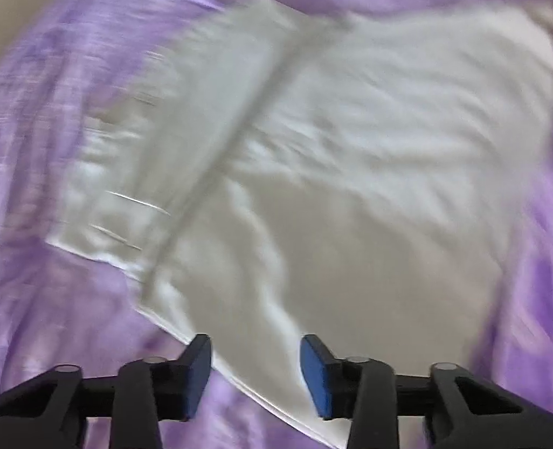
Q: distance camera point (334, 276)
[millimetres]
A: 332
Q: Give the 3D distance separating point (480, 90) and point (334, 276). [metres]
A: 0.220
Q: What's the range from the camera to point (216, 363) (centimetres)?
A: 30.9
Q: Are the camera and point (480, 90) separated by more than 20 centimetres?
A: Yep.
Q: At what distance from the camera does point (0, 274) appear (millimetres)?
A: 491
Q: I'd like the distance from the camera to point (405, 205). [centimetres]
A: 34.6
